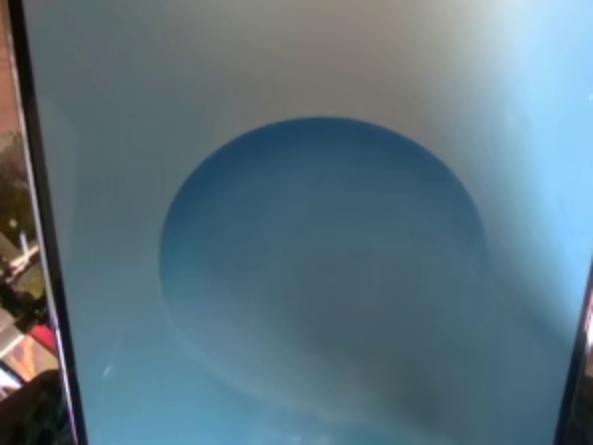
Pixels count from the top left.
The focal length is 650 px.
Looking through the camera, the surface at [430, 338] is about 3.5 inches away.
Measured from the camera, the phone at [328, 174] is 3.1 inches away.
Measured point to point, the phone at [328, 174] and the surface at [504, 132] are 0.8 inches apart.
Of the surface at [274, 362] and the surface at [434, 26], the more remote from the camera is the surface at [274, 362].
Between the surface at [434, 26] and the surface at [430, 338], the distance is 1.6 inches.
